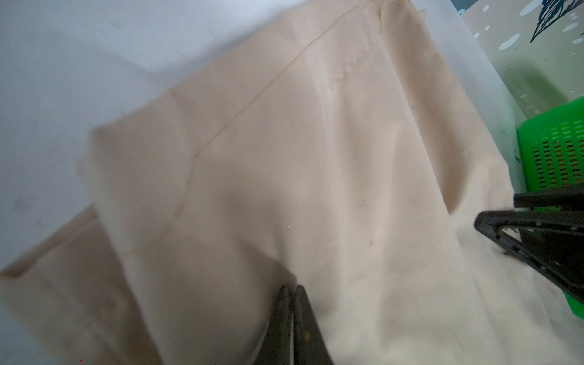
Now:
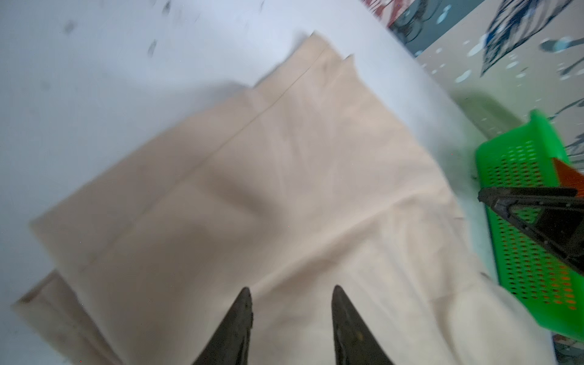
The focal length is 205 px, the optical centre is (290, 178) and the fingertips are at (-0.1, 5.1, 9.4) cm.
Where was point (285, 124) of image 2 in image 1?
[340, 60]
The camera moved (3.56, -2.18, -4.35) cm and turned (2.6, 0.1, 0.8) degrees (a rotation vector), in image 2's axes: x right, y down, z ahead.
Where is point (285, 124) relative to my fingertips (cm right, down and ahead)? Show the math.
Same point in image 1: (340, 60)
Lens distortion: small
Corrected for the turn = (340, 60) rotated by (-2.6, -0.1, -0.8) degrees = (337, 71)
Shift in y = 71 - 124 = -53 px
Pixels from centre = 71 - 178 = -107 px
Depth = (focal length * move down - pixels from centre * move ahead) / shift = (205 * (-2.18) - (-107) * (-4.35)) / (-53) = (-446.9 - 465.45) / (-53) = -912.35 / (-53) = 17.2 cm
Right of the camera ≈ -0.4 cm
Down from the camera ≈ -4.2 cm
Offset = (right, down, depth) - fingertips = (-0.4, -4.2, 17.2) - (-0.1, 5.1, 9.4) = (-0.3, -9.3, 7.8) cm
Between the fingers? no
